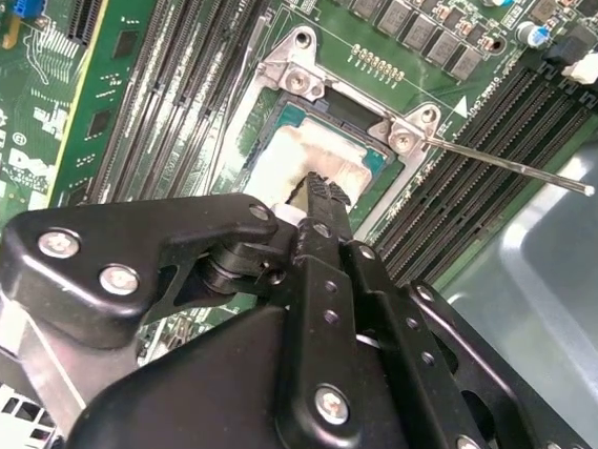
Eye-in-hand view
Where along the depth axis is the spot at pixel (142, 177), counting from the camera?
6.7 in
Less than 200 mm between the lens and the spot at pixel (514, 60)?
yes
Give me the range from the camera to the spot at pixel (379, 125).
6.4 in
